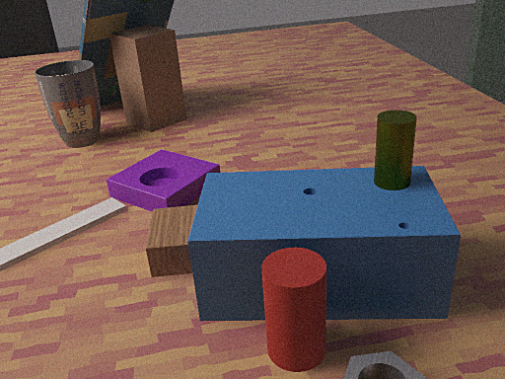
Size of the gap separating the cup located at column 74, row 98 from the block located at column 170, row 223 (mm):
221
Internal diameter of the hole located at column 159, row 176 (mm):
38
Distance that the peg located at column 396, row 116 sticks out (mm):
48
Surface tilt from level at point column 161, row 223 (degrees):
0
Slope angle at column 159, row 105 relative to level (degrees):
90
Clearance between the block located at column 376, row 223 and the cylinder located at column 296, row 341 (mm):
7
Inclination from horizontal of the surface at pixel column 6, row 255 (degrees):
1
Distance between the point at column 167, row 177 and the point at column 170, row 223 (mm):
117
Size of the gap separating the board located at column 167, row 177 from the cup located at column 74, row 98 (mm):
111
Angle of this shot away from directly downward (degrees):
61
